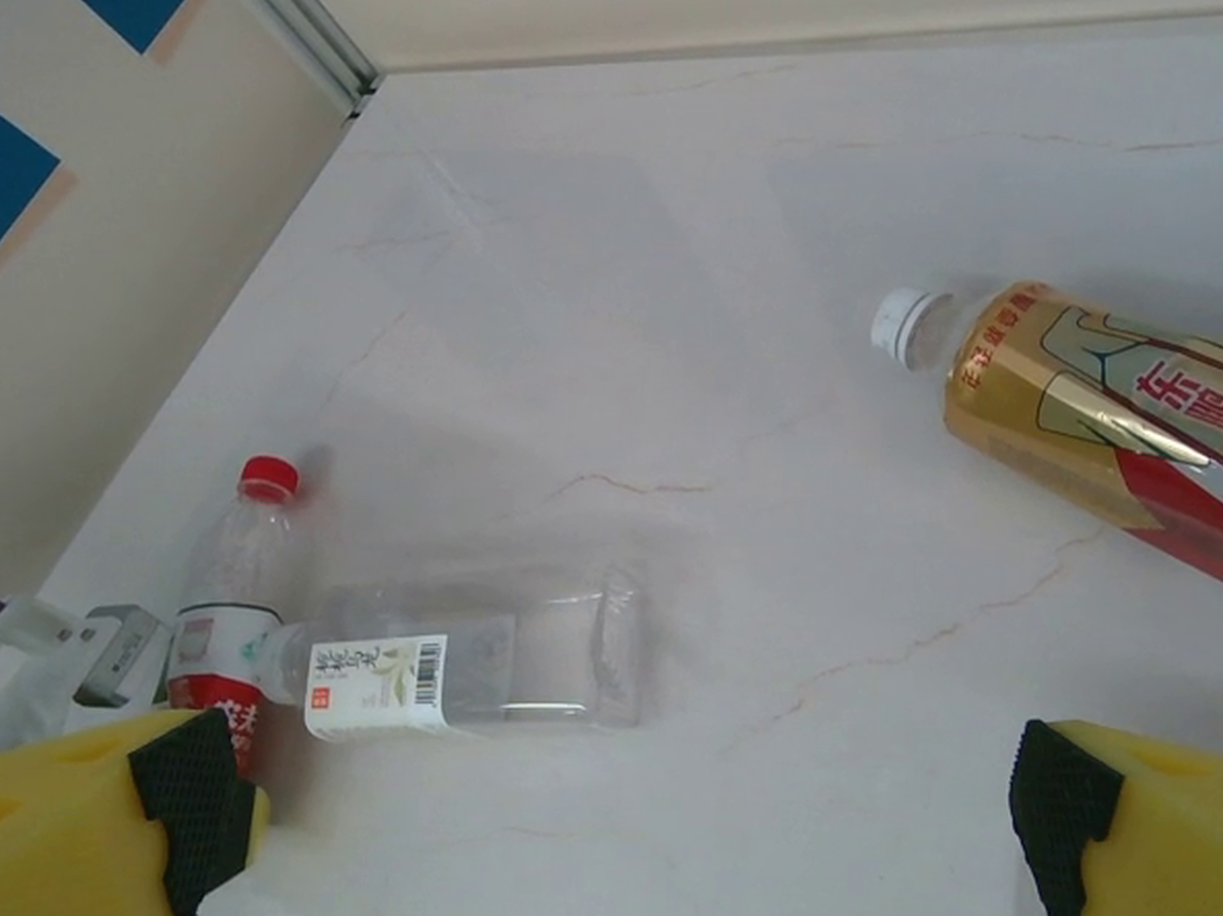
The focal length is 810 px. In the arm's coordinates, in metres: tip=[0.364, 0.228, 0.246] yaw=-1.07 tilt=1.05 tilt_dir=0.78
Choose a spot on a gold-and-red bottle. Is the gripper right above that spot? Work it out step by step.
Gold-and-red bottle: pixel (1141, 421)
Where the gripper would land: (910, 873)
Offset right in the image ≈ 0.097 m
Offset up in the image ≈ 0.119 m
Image right, in the arm's axes = (cos(yaw), sin(yaw)) = (cos(-1.07), sin(-1.07)) = (0.480, -0.877)
Image up, in the arm's axes = (-sin(yaw), cos(yaw)) = (0.877, 0.480)
Move = offset right * image right + offset up * image up = 0.097 * (0.480, -0.877) + 0.119 * (0.877, 0.480) = (0.151, -0.028) m
Goal = tip + move = (0.364, 0.228) + (0.151, -0.028) = (0.515, 0.200) m
Length of the move = sqrt(0.151^2 + (-0.028)^2) = 0.154 m
Lined up (within 0.02 m)? 0.154 >= 0.02, so no
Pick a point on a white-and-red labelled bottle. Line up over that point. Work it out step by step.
White-and-red labelled bottle: pixel (242, 576)
Where the gripper would land: (910, 873)
Offset right in the image ≈ -0.317 m
Offset up in the image ≈ 0.145 m
Image right, in the arm's axes = (cos(yaw), sin(yaw)) = (cos(-1.07), sin(-1.07)) = (0.480, -0.877)
Image up, in the arm's axes = (-sin(yaw), cos(yaw)) = (0.877, 0.480)
Move = offset right * image right + offset up * image up = -0.317 * (0.480, -0.877) + 0.145 * (0.877, 0.480) = (-0.025, 0.348) m
Goal = tip + move = (0.364, 0.228) + (-0.025, 0.348) = (0.339, 0.576) m
Length of the move = sqrt((-0.025)^2 + 0.348^2) = 0.349 m
Lined up before the move (within 0.02 m)? 0.349 >= 0.02, so no
